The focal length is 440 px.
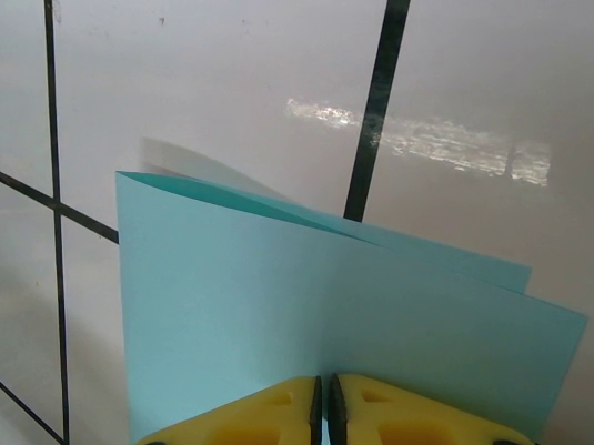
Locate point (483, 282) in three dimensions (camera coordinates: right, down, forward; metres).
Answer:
(0.030, 0.010, 0.070)

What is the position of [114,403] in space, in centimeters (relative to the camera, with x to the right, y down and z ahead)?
(-6.0, 6.0, 14.5)

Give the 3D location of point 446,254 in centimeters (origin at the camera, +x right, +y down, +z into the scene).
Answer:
(2.5, 0.5, 7.2)

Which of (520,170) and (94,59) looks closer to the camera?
(520,170)

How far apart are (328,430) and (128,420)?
82mm

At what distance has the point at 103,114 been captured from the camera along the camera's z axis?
117mm

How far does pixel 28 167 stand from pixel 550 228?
14.9 cm

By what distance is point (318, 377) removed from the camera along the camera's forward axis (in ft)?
0.28

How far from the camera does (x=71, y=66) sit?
0.12 metres

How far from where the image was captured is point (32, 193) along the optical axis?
147mm

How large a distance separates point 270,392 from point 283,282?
0.90 inches

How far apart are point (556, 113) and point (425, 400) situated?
0.165ft

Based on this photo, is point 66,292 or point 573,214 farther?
point 66,292

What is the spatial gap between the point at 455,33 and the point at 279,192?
4.3cm

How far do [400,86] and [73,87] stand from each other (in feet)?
0.31

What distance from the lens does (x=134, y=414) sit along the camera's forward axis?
0.14 metres

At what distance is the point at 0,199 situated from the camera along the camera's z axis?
161 millimetres

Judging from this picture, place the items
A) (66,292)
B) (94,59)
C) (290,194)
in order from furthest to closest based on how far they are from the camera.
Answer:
(66,292) → (94,59) → (290,194)

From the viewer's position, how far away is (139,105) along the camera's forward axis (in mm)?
109

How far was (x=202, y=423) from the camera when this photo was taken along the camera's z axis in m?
0.07

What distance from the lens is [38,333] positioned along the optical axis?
0.17 m

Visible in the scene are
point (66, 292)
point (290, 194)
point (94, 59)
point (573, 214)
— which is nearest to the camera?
point (573, 214)
